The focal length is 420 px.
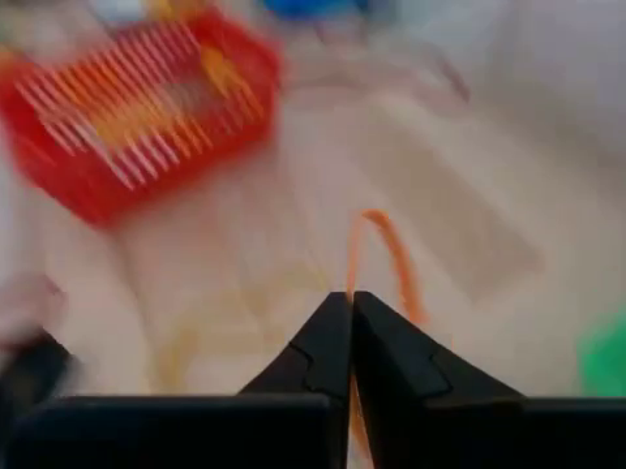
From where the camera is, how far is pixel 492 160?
10.18 inches

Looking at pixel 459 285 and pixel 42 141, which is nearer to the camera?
pixel 459 285

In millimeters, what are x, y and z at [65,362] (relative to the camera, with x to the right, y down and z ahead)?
(-112, 58, 188)

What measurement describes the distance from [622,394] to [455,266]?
0.083m

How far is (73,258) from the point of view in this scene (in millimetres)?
235

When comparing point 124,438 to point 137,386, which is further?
point 137,386

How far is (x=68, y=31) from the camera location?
0.429 meters

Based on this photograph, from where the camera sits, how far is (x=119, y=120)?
29.8 centimetres

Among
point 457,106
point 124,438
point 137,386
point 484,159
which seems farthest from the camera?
point 457,106

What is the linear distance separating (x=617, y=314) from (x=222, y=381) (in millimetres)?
179

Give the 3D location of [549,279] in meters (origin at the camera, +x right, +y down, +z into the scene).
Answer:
(0.114, 0.022, 0.203)

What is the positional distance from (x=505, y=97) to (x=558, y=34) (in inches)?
4.06

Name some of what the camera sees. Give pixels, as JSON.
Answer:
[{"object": "orange rubber band", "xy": [390, 261]}]

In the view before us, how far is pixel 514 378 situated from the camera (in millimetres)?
175

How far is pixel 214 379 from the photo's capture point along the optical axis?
0.185 meters

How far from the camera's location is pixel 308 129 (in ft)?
0.963

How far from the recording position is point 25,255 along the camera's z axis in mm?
240

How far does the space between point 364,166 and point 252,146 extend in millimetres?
72
